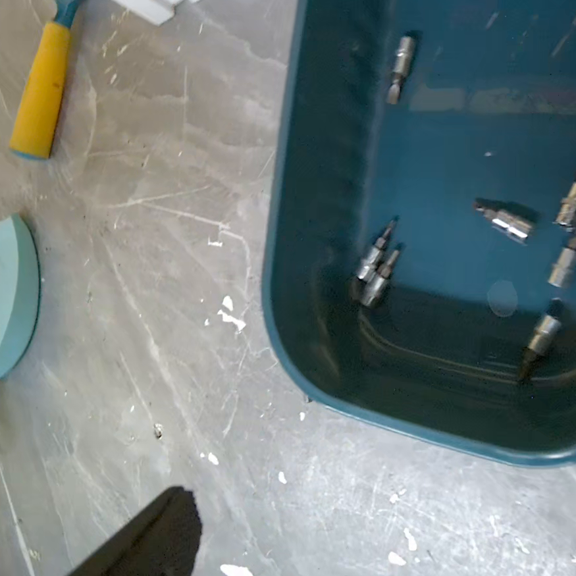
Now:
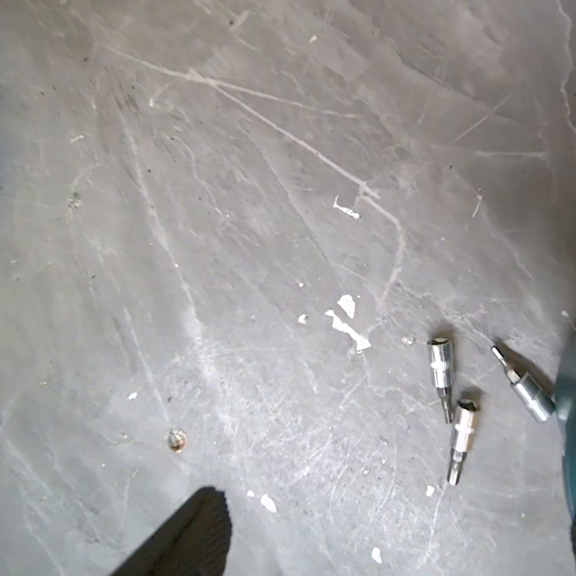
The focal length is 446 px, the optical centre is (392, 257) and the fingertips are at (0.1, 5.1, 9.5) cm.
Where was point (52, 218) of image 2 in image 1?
[82, 313]
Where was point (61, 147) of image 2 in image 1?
[81, 270]
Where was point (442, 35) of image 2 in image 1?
[240, 119]
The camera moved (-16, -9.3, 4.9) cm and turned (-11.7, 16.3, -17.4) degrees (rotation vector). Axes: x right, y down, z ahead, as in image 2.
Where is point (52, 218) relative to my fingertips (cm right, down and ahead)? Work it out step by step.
Match in image 1: (82, 313)
Lens distortion: small
Without the rotation = (82, 313) rotated by (11.7, -16.3, 17.4) degrees = (-157, 74)
Shift in x = -157 - 52 = -209 px
Pixels from centre = -157 - 392 = -549 px
Depth = (focal length * move right - pixels from centre * move ahead) / shift = (446 * (-16) - (-549) * 4.9) / (-209) = (-7136 - (-2690.1)) / (-209) = -4445.9 / (-209) = 21.3 cm
Right of the camera ≈ -16.3 cm
Down from the camera ≈ -1.7 cm
From the fingertips = (right, down, depth) - fingertips = (-16.3, -1.7, 21.3) - (0.1, 5.1, 9.5) = (-16.4, -6.8, 11.8) cm
Is that point where the fingertips would close? no
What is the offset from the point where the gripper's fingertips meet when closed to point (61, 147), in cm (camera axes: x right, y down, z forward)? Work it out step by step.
Match in image 1: (81, 270)
Lens distortion: small
Without the rotation = (81, 270) rotated by (11.7, -16.3, 17.4) degrees = (-151, 15)
Shift in x = -151 - 61 = -212 px
Pixels from centre = -151 - 392 = -543 px
Depth = (focal length * move right - pixels from centre * move ahead) / shift = (446 * (-16) - (-543) * 4.9) / (-212) = (-7136 - (-2660.7)) / (-212) = -4475.3 / (-212) = 21.1 cm
Right of the camera ≈ -15.8 cm
Down from the camera ≈ -4.9 cm
From the fingertips = (right, down, depth) - fingertips = (-15.8, -4.9, 21.1) - (0.1, 5.1, 9.5) = (-15.9, -10.0, 11.6) cm
Is that point where the fingertips would close? no
